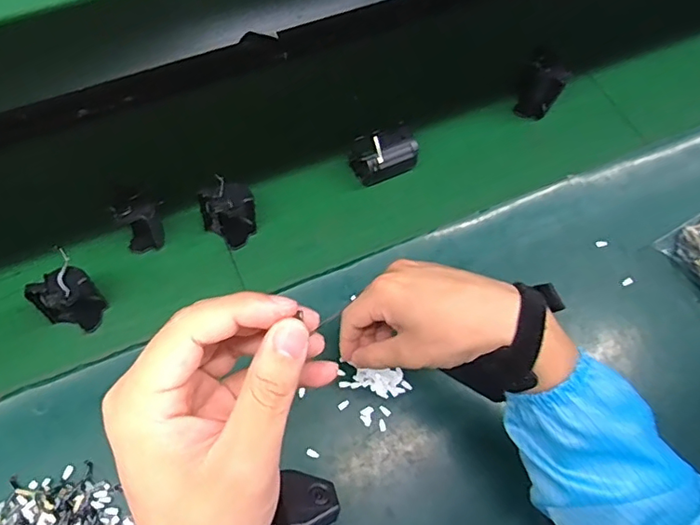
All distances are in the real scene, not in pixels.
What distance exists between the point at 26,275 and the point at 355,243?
345mm

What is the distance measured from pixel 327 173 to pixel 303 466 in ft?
1.041

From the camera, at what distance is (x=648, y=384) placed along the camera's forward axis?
53.7cm

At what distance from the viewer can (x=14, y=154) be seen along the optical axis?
623 mm

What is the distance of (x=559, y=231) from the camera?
58.9 centimetres

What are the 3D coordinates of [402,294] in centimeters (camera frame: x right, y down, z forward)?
(3.7, 2.3, 38.5)

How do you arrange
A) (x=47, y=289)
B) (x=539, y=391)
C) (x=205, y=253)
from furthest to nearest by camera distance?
(x=205, y=253) > (x=47, y=289) > (x=539, y=391)

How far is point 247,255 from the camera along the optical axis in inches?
21.99

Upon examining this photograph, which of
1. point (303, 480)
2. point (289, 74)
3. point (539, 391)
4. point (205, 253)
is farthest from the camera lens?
point (289, 74)

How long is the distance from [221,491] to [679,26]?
4.659 feet

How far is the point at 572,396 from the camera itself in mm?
374

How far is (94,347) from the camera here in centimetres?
50.0

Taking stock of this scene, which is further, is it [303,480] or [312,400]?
[312,400]

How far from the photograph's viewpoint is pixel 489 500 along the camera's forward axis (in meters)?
0.479

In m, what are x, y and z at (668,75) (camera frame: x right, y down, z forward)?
(0.406, -0.239, 0.723)

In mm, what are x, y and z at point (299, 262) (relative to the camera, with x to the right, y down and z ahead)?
(-56, -1, 574)

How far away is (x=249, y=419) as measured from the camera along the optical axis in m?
0.212

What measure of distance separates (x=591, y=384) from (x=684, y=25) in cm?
118.7

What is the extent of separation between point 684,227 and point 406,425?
37.0 cm

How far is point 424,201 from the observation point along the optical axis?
64.5 cm

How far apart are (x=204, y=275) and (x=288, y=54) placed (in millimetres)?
325

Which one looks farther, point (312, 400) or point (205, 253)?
point (205, 253)
